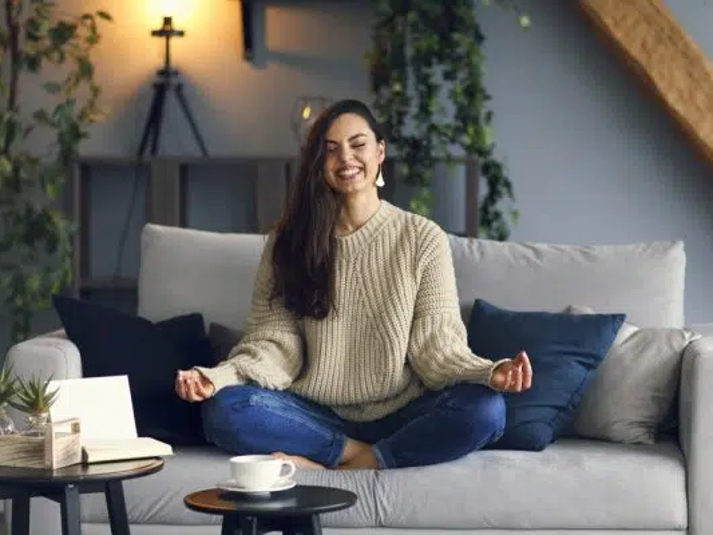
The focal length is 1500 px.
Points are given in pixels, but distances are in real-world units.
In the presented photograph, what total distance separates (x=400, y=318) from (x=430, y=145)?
126cm

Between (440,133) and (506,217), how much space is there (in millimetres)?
418

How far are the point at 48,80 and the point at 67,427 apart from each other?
256 cm

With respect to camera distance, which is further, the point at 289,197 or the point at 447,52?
the point at 447,52

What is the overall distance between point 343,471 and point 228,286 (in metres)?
0.77

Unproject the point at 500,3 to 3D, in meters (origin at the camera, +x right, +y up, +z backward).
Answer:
(0.47, 0.86, -4.86)

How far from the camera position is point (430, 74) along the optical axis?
15.3 feet

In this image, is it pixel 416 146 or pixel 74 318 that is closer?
pixel 74 318

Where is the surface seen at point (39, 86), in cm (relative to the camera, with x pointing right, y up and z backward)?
(-106, 61, -506)

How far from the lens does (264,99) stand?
497 cm

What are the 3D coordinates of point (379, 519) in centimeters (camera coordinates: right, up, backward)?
(5, -54, -321)

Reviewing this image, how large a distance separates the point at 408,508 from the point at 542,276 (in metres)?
0.83

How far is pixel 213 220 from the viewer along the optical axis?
5.01m

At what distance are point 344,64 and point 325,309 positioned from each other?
157 cm

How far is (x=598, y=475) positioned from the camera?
3222mm

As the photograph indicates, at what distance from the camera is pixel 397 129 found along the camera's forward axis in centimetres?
471

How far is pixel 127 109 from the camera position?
5006mm

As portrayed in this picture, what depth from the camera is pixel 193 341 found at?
12.1 feet

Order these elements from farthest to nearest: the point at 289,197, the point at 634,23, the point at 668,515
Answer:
the point at 634,23 → the point at 289,197 → the point at 668,515

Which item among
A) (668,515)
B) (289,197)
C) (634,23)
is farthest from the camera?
(634,23)

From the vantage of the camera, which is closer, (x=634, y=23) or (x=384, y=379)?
(x=384, y=379)

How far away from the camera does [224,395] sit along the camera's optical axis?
11.1 feet

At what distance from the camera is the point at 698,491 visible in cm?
322
